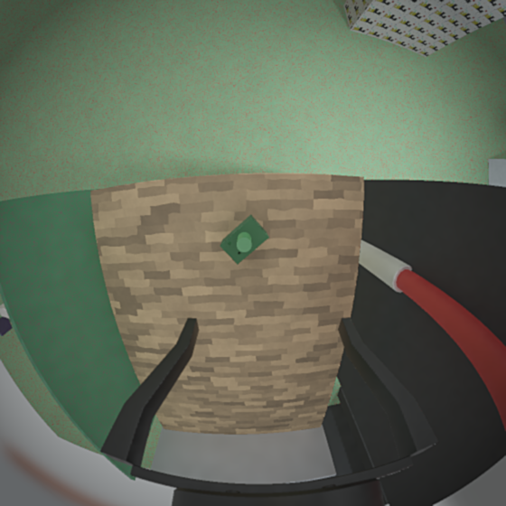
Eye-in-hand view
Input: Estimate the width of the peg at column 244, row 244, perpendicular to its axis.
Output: 3 centimeters
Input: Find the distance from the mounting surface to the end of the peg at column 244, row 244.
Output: 5 centimeters
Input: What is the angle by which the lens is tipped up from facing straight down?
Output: 16 deg
